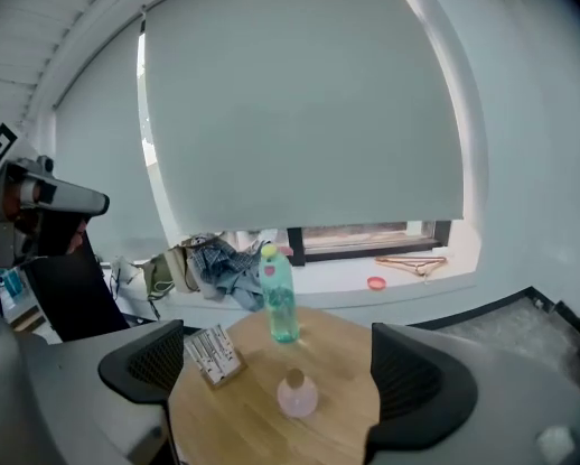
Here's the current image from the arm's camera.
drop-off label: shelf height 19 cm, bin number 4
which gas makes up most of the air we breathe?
nitrogen
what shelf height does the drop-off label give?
the label gives a shelf height of 19 cm.
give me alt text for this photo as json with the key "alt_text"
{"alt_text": "a robot gripper reaching toward a round wooden table in front of a window with its shade pulled down"}
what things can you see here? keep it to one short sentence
there's a round wooden table with a green bottle and a small rounded clear item on it, plus a window with a shade, some piled clothes and a hanger on the sill.
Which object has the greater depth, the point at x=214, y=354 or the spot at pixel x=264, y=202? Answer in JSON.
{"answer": "spot at pixel x=264, y=202"}
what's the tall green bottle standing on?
the round wooden table
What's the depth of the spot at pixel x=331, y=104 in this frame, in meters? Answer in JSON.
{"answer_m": 0.66}
